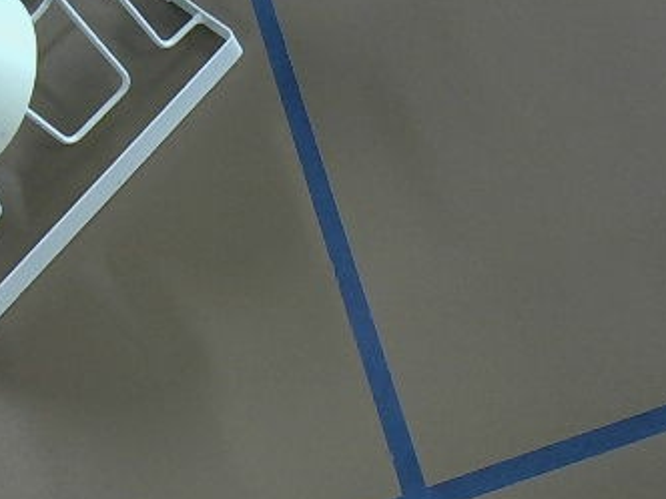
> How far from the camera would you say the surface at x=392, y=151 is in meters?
0.430
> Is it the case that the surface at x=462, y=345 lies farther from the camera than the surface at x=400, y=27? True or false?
false
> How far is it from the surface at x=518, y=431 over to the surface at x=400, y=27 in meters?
0.205
